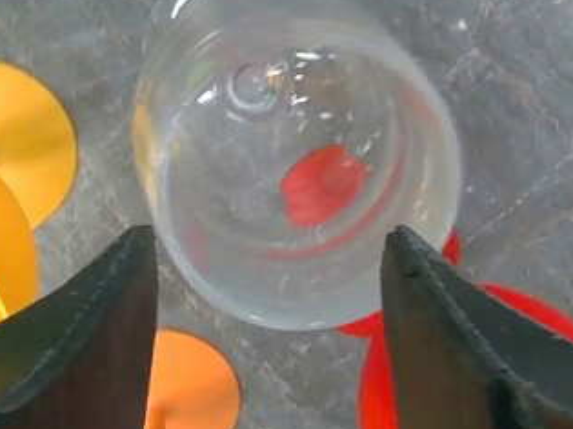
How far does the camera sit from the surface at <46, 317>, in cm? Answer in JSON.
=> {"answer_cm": 9.9}
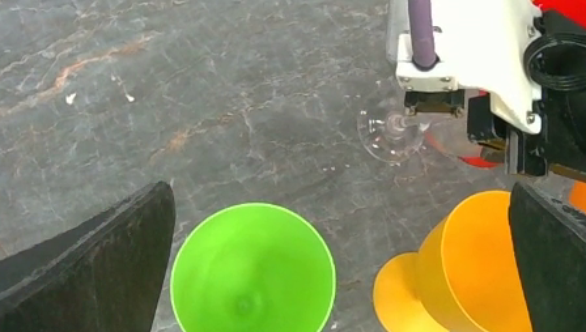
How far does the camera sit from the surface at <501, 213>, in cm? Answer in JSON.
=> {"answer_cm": 34.4}
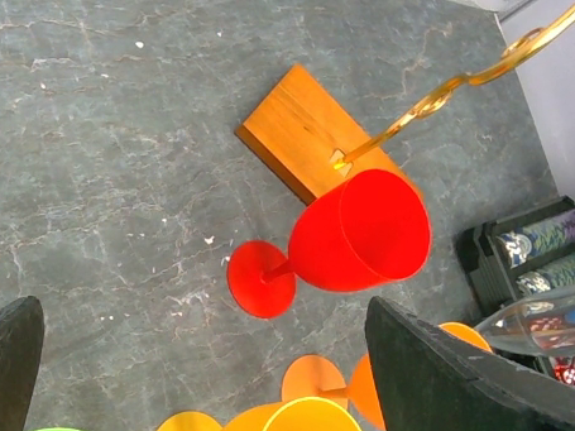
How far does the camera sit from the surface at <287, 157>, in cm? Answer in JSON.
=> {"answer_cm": 55.5}
